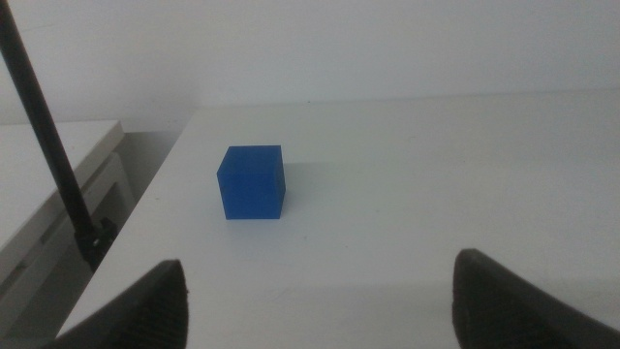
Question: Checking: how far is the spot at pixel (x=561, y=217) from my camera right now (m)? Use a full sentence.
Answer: The distance from the camera to the spot at pixel (x=561, y=217) is 0.370 m.

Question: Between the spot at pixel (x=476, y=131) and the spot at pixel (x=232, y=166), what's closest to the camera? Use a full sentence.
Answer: From the camera's viewpoint, the closer of the spot at pixel (x=476, y=131) and the spot at pixel (x=232, y=166) is the spot at pixel (x=232, y=166).

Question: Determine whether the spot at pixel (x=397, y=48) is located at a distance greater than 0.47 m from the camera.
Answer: yes

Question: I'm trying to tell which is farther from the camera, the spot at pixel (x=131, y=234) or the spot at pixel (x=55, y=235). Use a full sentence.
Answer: Comparing the spot at pixel (x=55, y=235) and the spot at pixel (x=131, y=234), the more distant object is the spot at pixel (x=55, y=235).

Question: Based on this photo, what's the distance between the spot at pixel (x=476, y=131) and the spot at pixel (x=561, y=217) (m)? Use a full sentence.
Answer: The actual distance between the spot at pixel (x=476, y=131) and the spot at pixel (x=561, y=217) is close to 0.179 m.

